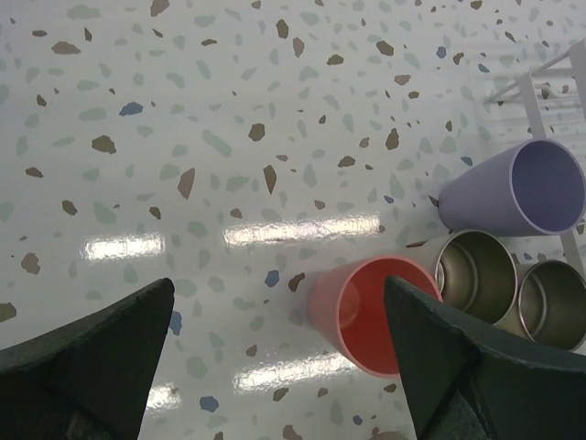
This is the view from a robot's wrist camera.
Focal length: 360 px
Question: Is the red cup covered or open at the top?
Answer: The red cup is open at the top.

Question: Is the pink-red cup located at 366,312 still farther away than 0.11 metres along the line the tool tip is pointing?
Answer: Nope

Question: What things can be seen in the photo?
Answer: A red cup, a purple cup, two metal cups, part of a white rack and dark gripper fingers are on or above a speckled surface.

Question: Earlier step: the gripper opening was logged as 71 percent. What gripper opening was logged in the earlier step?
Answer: 71 percent

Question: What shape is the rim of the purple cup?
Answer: Round

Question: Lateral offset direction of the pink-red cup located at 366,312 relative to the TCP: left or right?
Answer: Looks like right.

